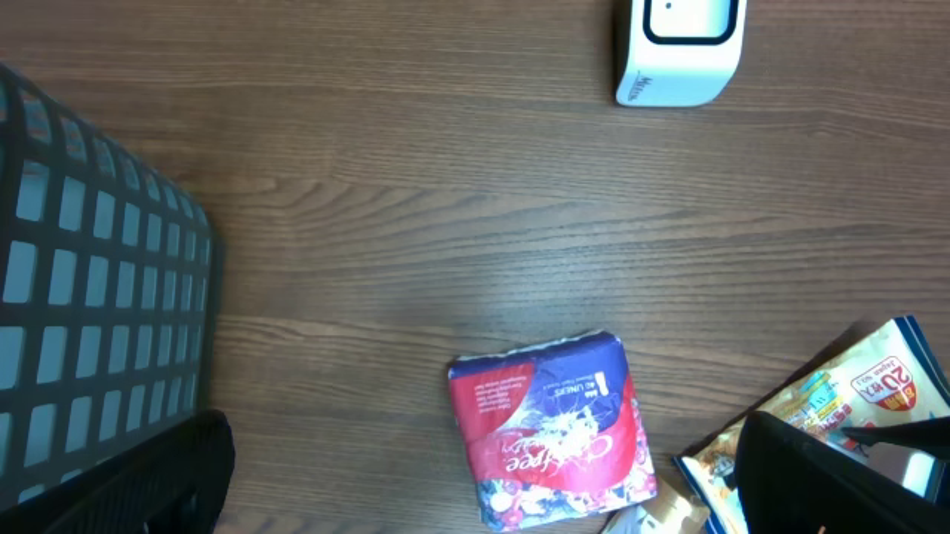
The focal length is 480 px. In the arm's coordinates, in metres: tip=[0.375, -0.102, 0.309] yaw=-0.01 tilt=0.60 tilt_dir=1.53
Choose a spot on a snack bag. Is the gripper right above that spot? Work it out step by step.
Snack bag: pixel (542, 395)
Spot straight below the gripper: (466, 363)
Gap right in the image ≈ 0.056 m
Gap up in the image ≈ -0.021 m
Image right, in the arm's axes = (cos(yaw), sin(yaw)) = (cos(-0.01), sin(-0.01)) = (1.000, -0.010)
Image up, in the arm's axes = (-sin(yaw), cos(yaw)) = (0.010, 1.000)
Move = gap right * image right + gap up * image up = 0.056 * (1.000, -0.010) + (-0.021) * (0.010, 1.000) = (0.056, -0.022) m
Goal = tip + move = (0.375, -0.102) + (0.056, -0.022) = (0.431, -0.124) m
Length of the move = sqrt(0.056^2 + (-0.022)^2) = 0.060 m
Lined up (within 0.02 m)? 0.060 >= 0.02, so no
